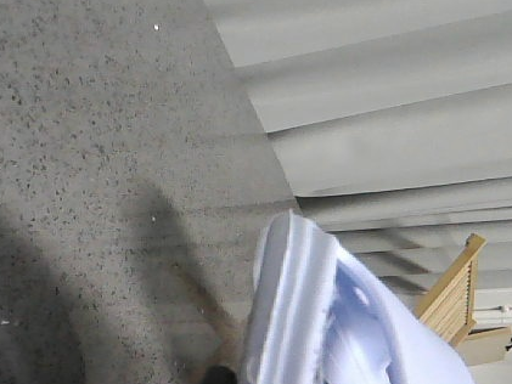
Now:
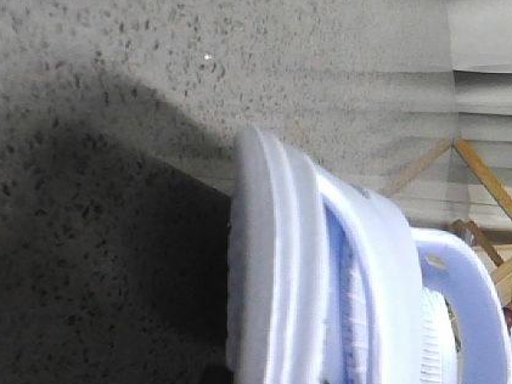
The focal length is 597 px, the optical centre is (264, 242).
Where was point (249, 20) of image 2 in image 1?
[29, 158]
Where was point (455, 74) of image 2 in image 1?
[298, 201]
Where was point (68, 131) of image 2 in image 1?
out of view
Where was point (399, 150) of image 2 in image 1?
[236, 262]
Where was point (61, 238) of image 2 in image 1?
out of view
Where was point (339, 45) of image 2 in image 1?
[141, 176]
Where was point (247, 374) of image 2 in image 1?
moved
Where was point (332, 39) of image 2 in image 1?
[131, 172]
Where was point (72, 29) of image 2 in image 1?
out of view
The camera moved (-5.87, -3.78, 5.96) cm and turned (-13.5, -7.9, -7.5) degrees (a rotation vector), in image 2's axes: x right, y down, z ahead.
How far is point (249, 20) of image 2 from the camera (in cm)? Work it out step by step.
Match in image 1: (29, 158)
Lens distortion: small
With the camera's turn undone = (29, 158) rotated by (13.5, 7.9, 7.5) degrees = (130, -12)
Shift in x = 130 - 249 = -119 px
Pixels from centre = 130 - 264 = -134 px
Depth = (focal length × move right - pixels from centre × move ahead) / shift = (597 × (-5.87) - (-134) × 5.96) / (-119) = (-3504.39 - (-798.64)) / (-119) = -2705.75 / (-119) = 22.7 cm
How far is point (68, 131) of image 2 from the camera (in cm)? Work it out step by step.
Match in image 1: out of view, so can't triangulate
Depth by eye ≈ 14.8 cm
